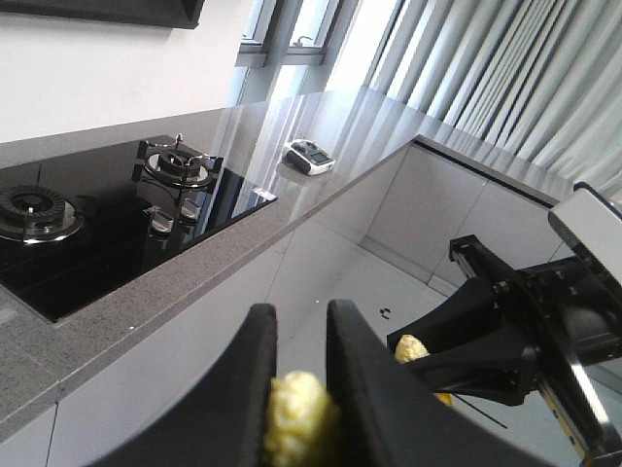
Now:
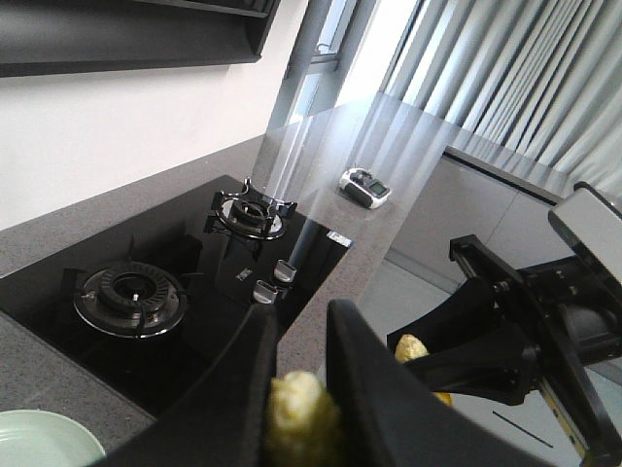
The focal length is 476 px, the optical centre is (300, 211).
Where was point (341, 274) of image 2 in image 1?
[254, 220]
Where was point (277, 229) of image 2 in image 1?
[200, 179]
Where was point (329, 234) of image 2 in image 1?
[255, 190]
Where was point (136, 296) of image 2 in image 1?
[31, 209]
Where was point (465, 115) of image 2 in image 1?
[445, 109]
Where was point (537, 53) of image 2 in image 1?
[515, 49]
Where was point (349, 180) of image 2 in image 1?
[290, 148]
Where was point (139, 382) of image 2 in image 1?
[18, 275]
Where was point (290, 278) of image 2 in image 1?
[195, 215]
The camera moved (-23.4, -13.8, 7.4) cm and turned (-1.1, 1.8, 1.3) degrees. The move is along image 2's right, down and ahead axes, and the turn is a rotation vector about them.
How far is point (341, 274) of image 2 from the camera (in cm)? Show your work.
Match in image 1: (254, 220)
Lens distortion: small
With the camera's turn undone = (254, 220) rotated by (1.1, -1.8, -1.3) degrees = (239, 212)
Shift in x = 239 - 341 = -102 px
Pixels from centre = 239 - 300 = -61 px
Depth = (focal length * move right - pixels from centre * move ahead) / shift = (476 * (-23.4) - (-61) * 7.4) / (-102) = (-11138.4 - (-451.4)) / (-102) = -10687 / (-102) = 104.8 cm
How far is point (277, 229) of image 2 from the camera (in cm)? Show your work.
Match in image 1: (200, 179)
Lens distortion: small
With the camera's turn undone = (200, 179) rotated by (1.1, -1.8, -1.3) degrees = (183, 172)
Shift in x = 183 - 277 = -94 px
Pixels from centre = 183 - 300 = -117 px
Depth = (focal length * move right - pixels from centre * move ahead) / shift = (476 * (-23.4) - (-117) * 7.4) / (-94) = (-11138.4 - (-865.8)) / (-94) = -10272.6 / (-94) = 109.3 cm
